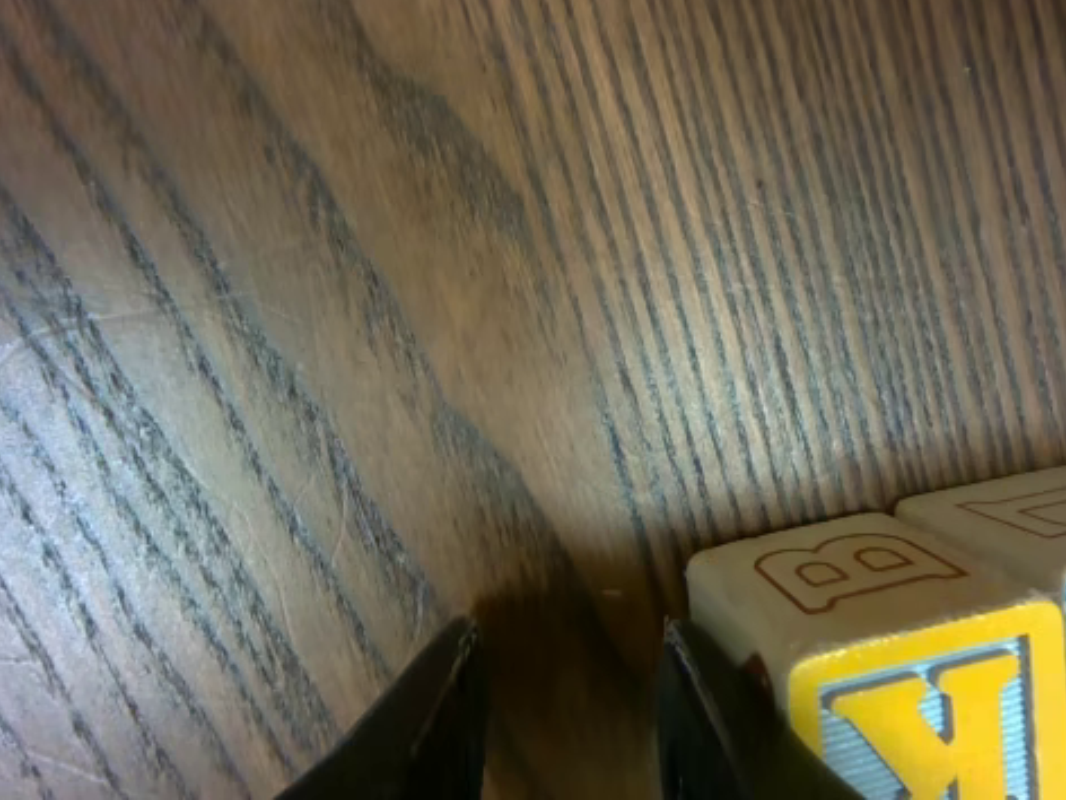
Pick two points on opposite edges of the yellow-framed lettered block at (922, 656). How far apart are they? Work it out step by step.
True span ~ 3.3 cm
Opposite edges: (736, 660), (1063, 654)
Span in pixels = sqrt((1063 - 736)**2 + (660 - 654)**2) = 327 px
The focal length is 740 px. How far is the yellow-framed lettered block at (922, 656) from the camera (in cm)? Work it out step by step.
Depth = focal length * true span / span in pixels = 740 * 3.3 / 327 = 7.5 cm
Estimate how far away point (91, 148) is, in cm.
8.9
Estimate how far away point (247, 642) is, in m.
0.095
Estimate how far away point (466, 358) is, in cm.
9.5
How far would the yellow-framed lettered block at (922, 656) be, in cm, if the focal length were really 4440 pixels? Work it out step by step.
Depth = focal length * true span / span in pixels = 4440 * 3.3 / 327 = 44.8 cm
